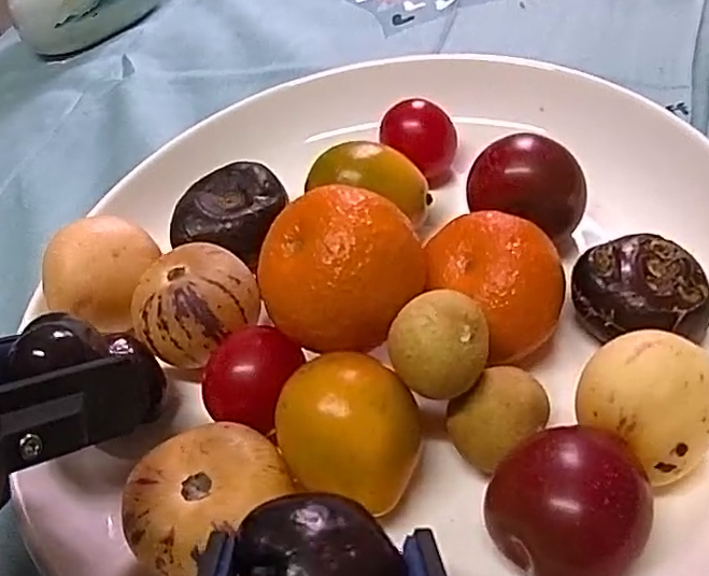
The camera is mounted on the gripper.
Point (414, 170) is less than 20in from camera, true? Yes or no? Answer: yes
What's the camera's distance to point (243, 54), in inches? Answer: It's 15.7in away.
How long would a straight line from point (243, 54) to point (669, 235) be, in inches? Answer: Roughly 11.3in in a straight line.
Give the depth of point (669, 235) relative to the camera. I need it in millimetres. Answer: Maybe 213mm.
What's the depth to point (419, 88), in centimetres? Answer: About 27.4cm.
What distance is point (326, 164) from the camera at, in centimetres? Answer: Around 22.8cm.
